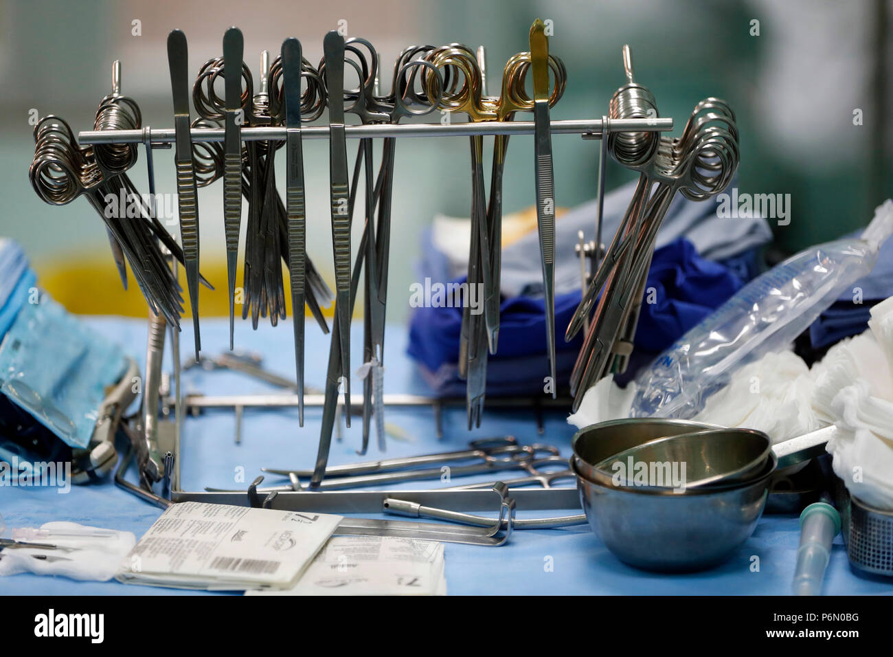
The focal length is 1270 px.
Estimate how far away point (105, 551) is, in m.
0.635
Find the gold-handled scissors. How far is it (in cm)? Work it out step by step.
Position in the image: (482, 213)
Edge pixels: (474, 54), (477, 425)
Span in pixels = √((477 − 474)² + (425 − 54)²) = 371 px
True span ≈ 19.5 cm
Distance from the camera = focal length × true span / span in pixels = 1270 × 19.5 / 371 = 66.8 cm
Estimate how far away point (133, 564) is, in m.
0.615
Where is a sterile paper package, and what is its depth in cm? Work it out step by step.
Position in the image: (226, 547)
Edge pixels: (121, 563), (333, 531)
Span in pixels = √((333 − 121)² + (563 − 531)²) = 214 px
True span ≈ 10.6 cm
Distance from the camera = focal length × true span / span in pixels = 1270 × 10.6 / 214 = 62.9 cm
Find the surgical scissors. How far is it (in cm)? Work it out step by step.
Position in the image: (381, 192)
Edge pixels: (317, 485), (407, 49)
Span in pixels = √((407 − 317)² + (485 − 49)²) = 445 px
True span ≈ 23.9 cm
Distance from the camera = focal length × true span / span in pixels = 1270 × 23.9 / 445 = 68.2 cm
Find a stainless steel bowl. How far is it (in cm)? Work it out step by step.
Position in the image: (674, 521)
Edge pixels: (590, 523), (758, 519)
Span in pixels = √((758 − 590)² + (523 − 519)²) = 168 px
True span ≈ 8.0 cm
Distance from the camera = focal length × true span / span in pixels = 1270 × 8.0 / 168 = 60.5 cm
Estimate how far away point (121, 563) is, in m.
0.620
